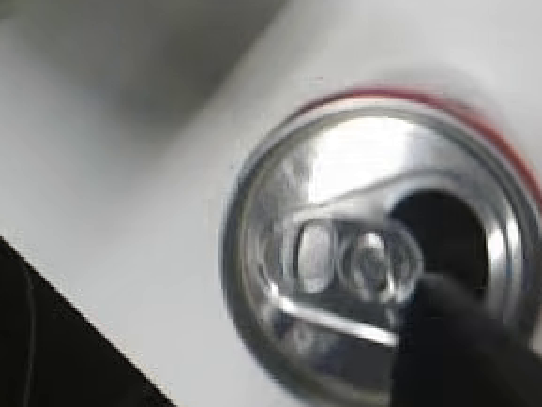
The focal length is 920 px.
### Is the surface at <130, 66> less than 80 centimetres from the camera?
yes

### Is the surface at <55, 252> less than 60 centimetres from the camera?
yes

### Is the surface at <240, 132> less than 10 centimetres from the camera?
no

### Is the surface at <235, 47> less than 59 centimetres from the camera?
yes

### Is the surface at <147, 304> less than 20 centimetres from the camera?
no

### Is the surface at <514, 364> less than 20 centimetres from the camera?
yes

